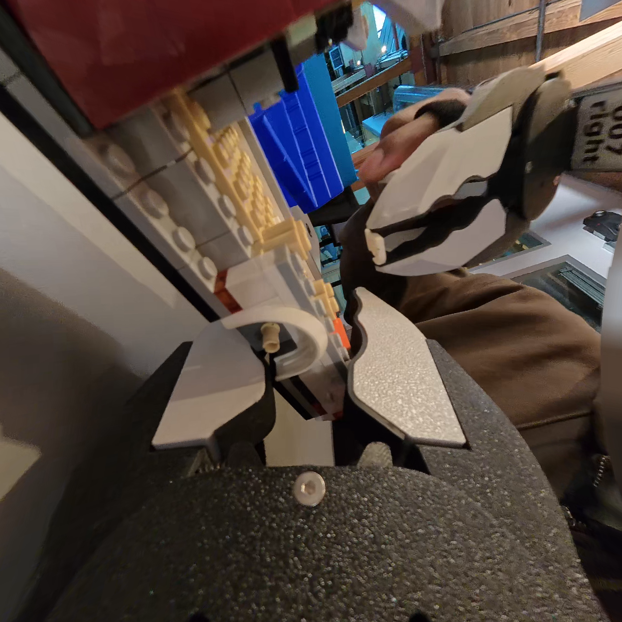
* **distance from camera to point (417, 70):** 191.0 in
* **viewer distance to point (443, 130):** 4.8 in
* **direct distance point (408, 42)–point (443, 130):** 264.6 in
